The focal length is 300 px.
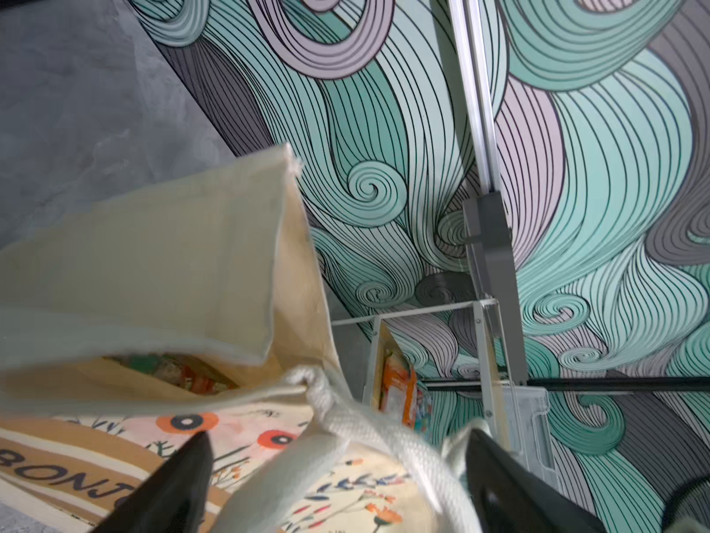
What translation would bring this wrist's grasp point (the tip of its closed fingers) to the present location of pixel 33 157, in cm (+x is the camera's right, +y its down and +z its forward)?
(-30.3, -15.2, 18.1)

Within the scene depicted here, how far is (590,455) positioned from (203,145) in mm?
1124

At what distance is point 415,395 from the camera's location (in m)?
0.56

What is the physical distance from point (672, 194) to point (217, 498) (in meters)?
0.69

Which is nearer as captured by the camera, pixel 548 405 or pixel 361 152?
pixel 361 152

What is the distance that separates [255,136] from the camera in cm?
51.9

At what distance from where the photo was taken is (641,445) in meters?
0.78

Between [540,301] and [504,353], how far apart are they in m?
0.19

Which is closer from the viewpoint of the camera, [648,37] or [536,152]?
[648,37]

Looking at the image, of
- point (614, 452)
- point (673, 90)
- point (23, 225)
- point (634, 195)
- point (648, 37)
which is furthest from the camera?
point (614, 452)

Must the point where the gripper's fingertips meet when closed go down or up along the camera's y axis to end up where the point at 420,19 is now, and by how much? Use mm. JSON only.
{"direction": "up", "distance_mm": 342}

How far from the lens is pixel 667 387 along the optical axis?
0.82 metres

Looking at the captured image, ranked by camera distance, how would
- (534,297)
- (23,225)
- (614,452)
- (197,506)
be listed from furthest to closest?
(614,452), (534,297), (23,225), (197,506)

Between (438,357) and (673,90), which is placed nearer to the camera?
(673,90)

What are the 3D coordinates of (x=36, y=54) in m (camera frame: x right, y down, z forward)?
(-0.321, -0.200, 0.290)

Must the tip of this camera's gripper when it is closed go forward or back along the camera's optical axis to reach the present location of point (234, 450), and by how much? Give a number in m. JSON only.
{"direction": "forward", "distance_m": 0.047}

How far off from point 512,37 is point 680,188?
1.142ft

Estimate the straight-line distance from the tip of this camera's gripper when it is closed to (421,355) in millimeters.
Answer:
935

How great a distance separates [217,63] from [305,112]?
14.3cm

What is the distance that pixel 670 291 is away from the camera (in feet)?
2.05

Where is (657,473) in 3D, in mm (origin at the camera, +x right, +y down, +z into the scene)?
(728, 465, 742)

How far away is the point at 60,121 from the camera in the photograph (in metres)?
0.30

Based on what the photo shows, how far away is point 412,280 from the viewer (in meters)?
0.74

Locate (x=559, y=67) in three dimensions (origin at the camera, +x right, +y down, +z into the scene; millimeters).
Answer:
(260, -238, 400)

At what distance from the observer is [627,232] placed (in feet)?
1.79

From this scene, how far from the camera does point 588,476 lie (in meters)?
0.78

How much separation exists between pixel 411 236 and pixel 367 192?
13.5cm
